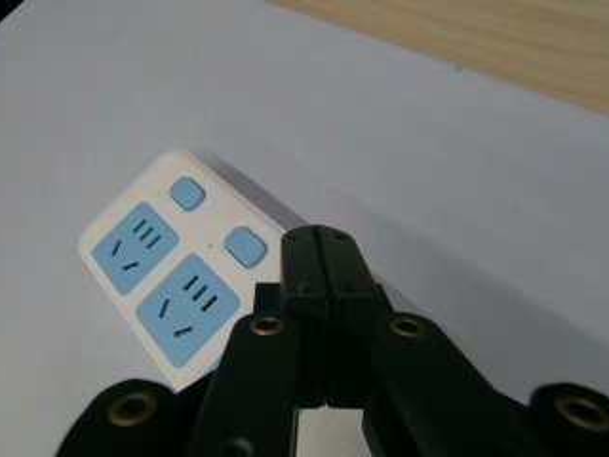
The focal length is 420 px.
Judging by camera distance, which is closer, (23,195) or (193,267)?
(193,267)

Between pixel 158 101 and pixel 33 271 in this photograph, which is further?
pixel 158 101

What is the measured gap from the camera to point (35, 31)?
1.147 feet

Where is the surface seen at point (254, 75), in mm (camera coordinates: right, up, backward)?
(-31, 93, -249)

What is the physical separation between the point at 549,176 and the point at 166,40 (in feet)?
0.84

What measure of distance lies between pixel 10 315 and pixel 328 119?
0.20 metres

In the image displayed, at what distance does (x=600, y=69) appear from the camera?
218mm

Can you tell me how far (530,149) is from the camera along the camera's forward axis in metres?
0.18

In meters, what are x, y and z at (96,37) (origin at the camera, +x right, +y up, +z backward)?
(-0.167, 0.153, -0.317)

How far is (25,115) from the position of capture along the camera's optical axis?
29.6 cm

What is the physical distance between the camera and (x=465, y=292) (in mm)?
166

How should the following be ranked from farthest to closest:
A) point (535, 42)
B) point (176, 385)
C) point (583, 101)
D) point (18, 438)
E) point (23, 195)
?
1. point (23, 195)
2. point (535, 42)
3. point (583, 101)
4. point (18, 438)
5. point (176, 385)

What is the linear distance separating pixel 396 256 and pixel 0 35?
1.379 feet

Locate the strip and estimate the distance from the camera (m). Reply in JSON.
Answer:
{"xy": [155, 261], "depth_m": 0.171}

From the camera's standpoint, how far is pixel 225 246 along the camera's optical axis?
0.17m

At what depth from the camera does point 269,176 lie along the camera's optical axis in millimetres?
214

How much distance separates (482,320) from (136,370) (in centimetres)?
14.8

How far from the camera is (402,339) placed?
0.07 metres
